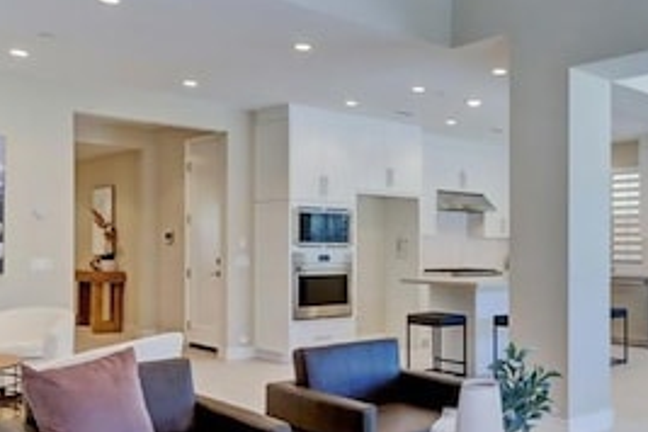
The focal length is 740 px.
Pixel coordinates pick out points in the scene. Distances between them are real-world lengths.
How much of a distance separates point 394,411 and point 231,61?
3632mm

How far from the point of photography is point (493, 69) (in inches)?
234

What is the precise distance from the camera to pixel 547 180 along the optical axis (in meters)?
4.81

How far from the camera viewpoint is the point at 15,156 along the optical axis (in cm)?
721

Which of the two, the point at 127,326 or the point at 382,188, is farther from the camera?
the point at 127,326

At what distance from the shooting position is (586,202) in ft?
15.5

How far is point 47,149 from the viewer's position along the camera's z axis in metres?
7.39

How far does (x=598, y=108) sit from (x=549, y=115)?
38 cm

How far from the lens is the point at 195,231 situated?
921 cm

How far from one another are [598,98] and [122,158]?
7.69 m

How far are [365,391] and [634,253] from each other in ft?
21.2

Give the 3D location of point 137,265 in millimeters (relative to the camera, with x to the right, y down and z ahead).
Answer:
(-2388, 692, 10620)

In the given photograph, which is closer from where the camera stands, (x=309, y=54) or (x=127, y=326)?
(x=309, y=54)

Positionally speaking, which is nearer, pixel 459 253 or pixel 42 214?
pixel 42 214

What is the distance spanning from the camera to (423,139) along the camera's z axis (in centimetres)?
942

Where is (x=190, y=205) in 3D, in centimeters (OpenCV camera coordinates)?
(-149, -11, 930)

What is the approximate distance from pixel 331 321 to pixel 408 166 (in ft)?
7.07

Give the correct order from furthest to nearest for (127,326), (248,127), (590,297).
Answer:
1. (127,326)
2. (248,127)
3. (590,297)

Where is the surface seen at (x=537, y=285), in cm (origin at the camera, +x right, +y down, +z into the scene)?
(145, 47, 482)

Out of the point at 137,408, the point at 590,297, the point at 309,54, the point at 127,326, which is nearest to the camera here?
the point at 137,408

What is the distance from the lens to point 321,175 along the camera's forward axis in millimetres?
8204

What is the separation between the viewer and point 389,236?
9.36 m

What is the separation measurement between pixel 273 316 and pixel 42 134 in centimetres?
275
